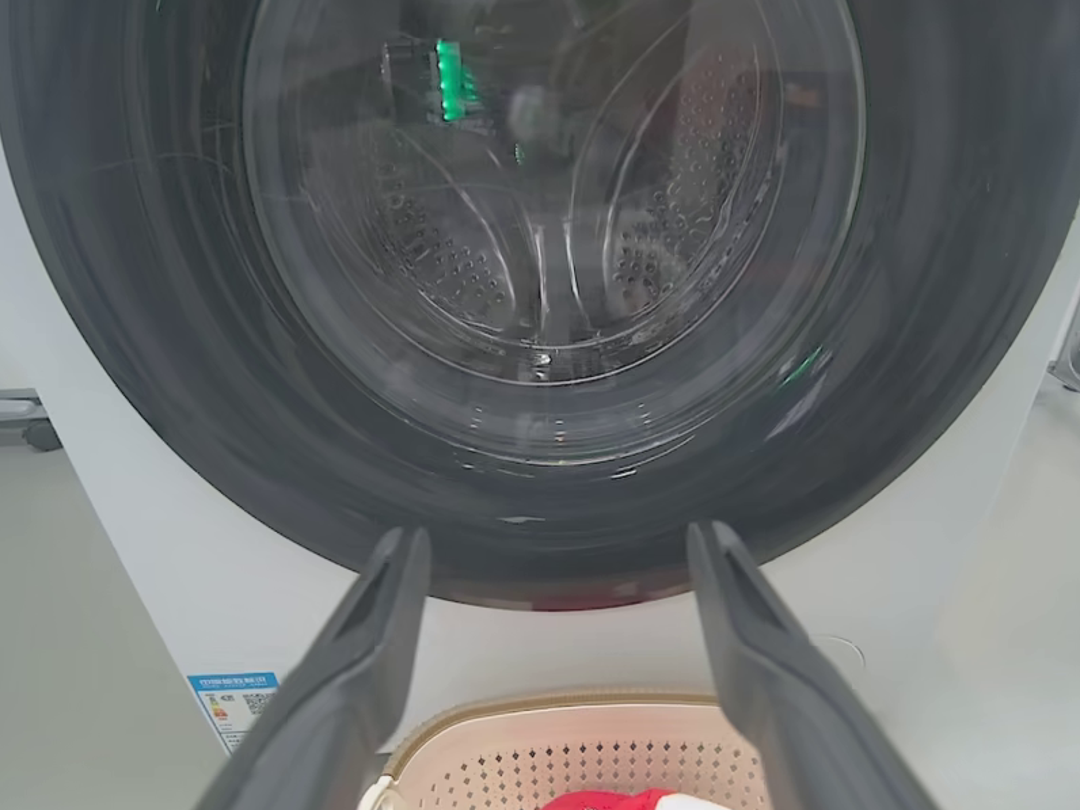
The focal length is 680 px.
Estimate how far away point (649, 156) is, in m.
0.349
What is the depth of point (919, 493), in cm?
41.7
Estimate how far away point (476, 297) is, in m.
0.390
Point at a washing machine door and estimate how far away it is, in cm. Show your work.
Pixel: (128, 360)
Endpoints: (50, 280), (1044, 280)
Span in the image = 1044 - 50 = 994 px
Physical span ~ 44.8 cm
Distance = focal length * physical span / span in the image = 680 * 44.8 / 994 = 30.6 cm
